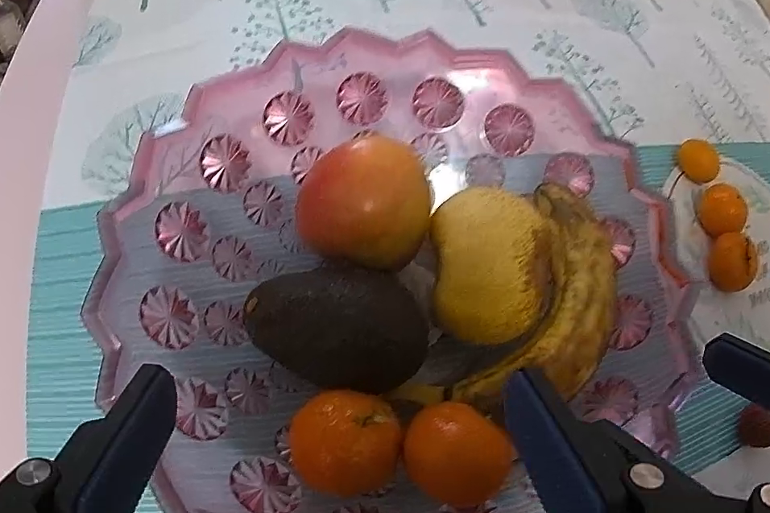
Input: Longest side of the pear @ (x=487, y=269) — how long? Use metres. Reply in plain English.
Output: The length of the pear @ (x=487, y=269) is about 0.070 m.
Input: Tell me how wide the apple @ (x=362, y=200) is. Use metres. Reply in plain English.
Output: To grasp the apple @ (x=362, y=200), the gripper must open about 0.060 m.
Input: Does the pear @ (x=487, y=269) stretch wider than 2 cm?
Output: yes
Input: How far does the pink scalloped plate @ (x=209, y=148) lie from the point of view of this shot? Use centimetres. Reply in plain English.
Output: In camera coordinates, the pink scalloped plate @ (x=209, y=148) has a depth of 24.0 cm.
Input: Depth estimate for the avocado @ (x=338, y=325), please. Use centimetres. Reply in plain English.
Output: Along the camera's viewing axis, the avocado @ (x=338, y=325) is 20.1 cm out.
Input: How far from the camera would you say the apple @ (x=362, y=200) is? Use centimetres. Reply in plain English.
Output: Measured from the camera, the apple @ (x=362, y=200) is 21.2 cm away.
